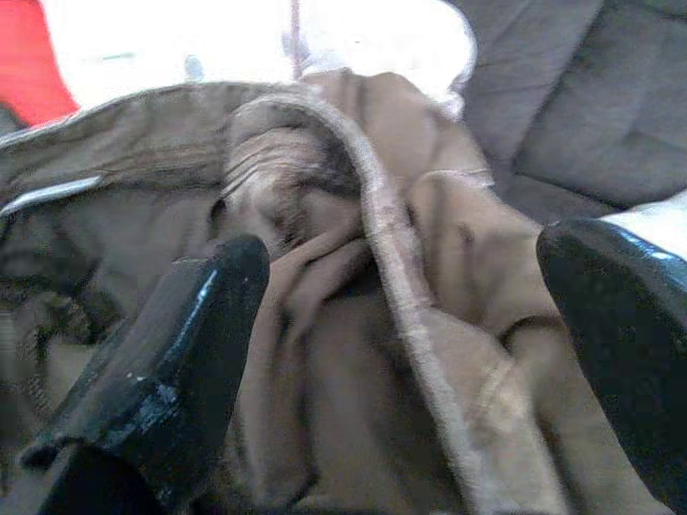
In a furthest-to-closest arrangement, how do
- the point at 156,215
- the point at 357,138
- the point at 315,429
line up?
the point at 156,215, the point at 357,138, the point at 315,429

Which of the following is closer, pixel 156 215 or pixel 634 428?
pixel 634 428

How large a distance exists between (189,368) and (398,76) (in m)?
0.311

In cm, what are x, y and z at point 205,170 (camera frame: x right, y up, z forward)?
(-6.8, 4.3, 21.3)

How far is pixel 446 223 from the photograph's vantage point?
185 mm

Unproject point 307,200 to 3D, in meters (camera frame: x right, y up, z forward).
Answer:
(-0.013, 0.021, 0.164)

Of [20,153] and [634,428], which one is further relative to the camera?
[20,153]

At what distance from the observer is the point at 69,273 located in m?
0.210

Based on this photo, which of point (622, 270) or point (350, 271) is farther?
point (350, 271)

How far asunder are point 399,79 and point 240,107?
6.68 inches

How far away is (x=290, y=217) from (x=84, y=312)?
128 millimetres

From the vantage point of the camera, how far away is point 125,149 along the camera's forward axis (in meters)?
0.205

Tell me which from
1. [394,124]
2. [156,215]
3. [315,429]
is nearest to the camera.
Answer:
[315,429]

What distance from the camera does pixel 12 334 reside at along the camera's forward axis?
192mm

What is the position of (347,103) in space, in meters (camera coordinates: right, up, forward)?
(0.003, 0.107, 0.303)

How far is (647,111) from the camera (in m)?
0.738

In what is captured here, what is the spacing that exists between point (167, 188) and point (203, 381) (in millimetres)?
175

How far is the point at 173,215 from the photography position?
8.45 inches

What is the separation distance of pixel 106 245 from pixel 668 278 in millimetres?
220

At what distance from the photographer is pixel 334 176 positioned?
0.165 m

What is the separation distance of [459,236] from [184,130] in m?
0.138

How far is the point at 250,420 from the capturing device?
125 millimetres

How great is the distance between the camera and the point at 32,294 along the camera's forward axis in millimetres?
205
